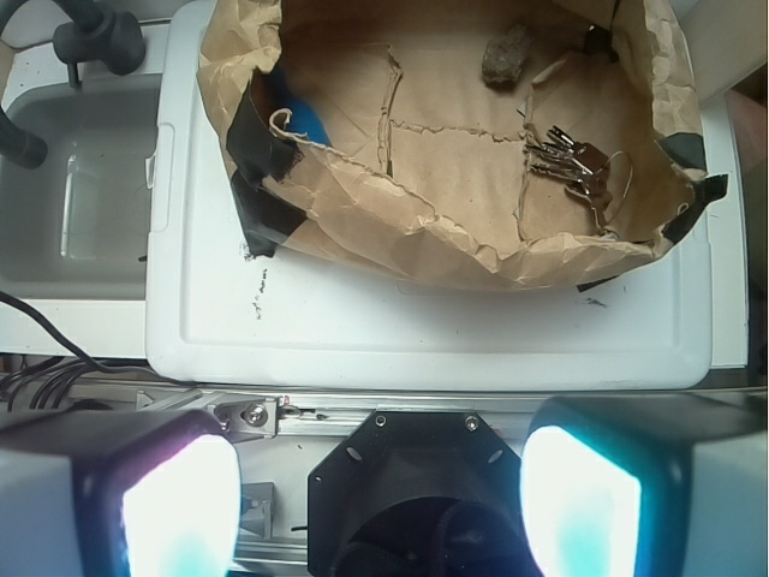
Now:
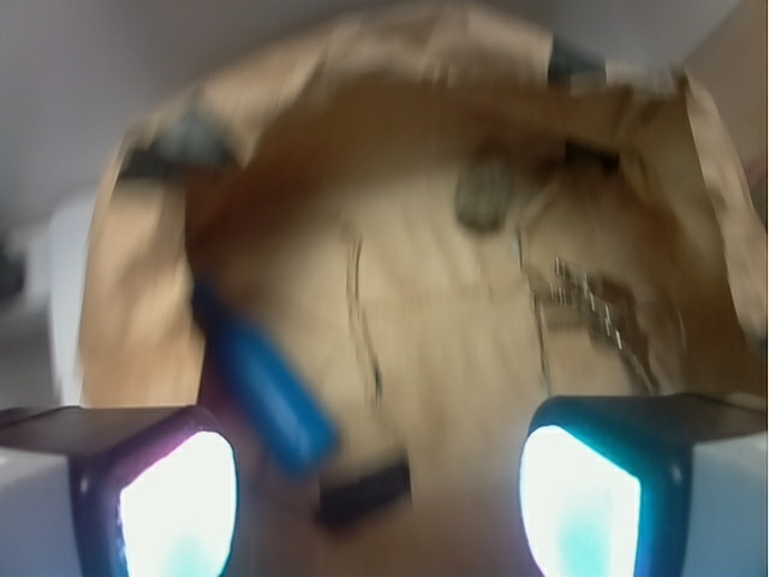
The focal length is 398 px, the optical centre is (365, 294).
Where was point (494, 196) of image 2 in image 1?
[513, 56]
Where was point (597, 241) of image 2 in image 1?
[592, 118]
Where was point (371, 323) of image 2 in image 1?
[394, 136]
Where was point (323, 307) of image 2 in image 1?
[361, 115]
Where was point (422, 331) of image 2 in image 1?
[431, 152]
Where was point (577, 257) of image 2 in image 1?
[572, 128]
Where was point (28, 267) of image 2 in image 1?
[148, 49]
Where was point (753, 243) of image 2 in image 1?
[676, 75]
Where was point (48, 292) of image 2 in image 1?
[160, 68]
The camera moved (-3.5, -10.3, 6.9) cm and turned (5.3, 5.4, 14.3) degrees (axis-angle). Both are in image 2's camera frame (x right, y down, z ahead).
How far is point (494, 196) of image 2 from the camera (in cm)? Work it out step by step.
Same point in image 1: (513, 56)
Lens distortion: too large to triangulate
Depth by eye ~ 22.0 cm
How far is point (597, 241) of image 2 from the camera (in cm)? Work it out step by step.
Same point in image 1: (592, 118)
Lens distortion: too large to triangulate
Depth by eye ~ 23.4 cm
